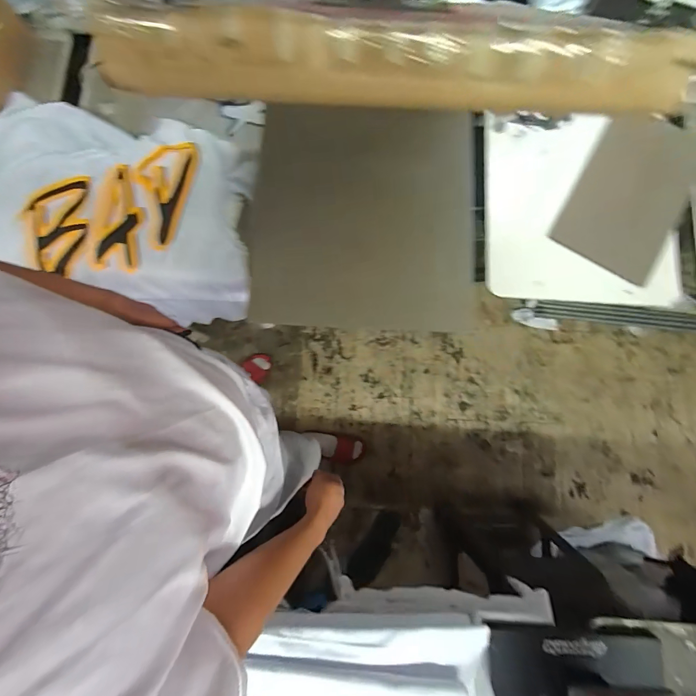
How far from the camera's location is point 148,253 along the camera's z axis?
703mm

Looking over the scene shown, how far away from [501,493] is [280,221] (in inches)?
52.42

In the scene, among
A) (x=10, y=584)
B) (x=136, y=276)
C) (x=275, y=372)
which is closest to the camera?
(x=10, y=584)

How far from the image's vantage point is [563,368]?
1.51 m

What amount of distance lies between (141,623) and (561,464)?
1.59 metres

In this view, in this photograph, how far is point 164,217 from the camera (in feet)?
2.31

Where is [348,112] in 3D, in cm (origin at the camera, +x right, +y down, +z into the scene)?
(0.1, -39.8, 56.9)

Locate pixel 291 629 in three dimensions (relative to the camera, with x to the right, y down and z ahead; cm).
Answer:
(-9.0, 43.8, 59.3)

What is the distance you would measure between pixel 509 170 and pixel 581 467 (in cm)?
124.7

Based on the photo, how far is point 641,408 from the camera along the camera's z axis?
4.854 ft

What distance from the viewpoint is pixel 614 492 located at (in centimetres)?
143.9

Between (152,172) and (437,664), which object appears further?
(152,172)

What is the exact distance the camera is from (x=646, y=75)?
0.22 m

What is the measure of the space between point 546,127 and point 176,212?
823 mm

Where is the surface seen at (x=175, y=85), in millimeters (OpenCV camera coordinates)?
(-124, -190, 240)

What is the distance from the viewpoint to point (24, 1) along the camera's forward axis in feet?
2.24

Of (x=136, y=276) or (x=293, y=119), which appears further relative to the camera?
(x=136, y=276)

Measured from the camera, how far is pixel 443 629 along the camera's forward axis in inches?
23.62

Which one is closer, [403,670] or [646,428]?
[403,670]

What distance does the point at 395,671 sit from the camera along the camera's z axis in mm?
569

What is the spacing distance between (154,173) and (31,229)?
0.851ft

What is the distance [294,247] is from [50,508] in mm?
709

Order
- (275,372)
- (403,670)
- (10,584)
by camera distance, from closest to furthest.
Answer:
1. (10,584)
2. (403,670)
3. (275,372)
